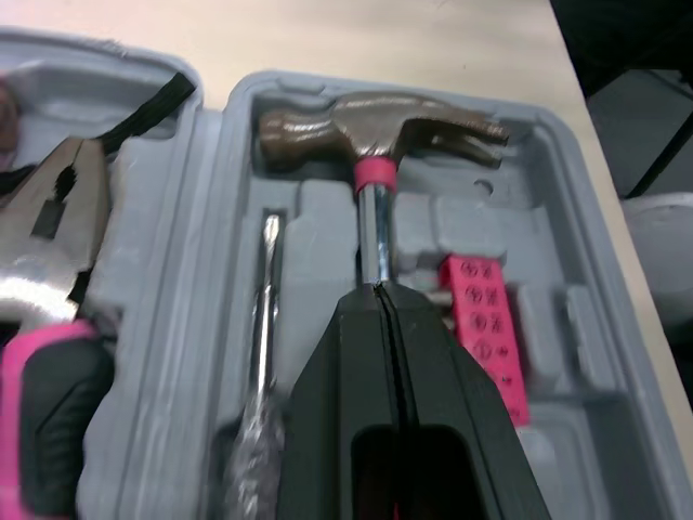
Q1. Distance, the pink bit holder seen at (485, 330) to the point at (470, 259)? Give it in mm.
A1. Around 21 millimetres.

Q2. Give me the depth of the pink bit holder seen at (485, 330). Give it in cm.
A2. Around 10.8 centimetres.

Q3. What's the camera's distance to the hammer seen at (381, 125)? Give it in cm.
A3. Around 13.3 centimetres.

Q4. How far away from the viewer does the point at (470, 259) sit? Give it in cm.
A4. Around 11.8 centimetres.

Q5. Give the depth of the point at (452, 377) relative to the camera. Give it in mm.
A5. Around 64 millimetres.

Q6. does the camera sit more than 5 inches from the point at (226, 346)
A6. No.

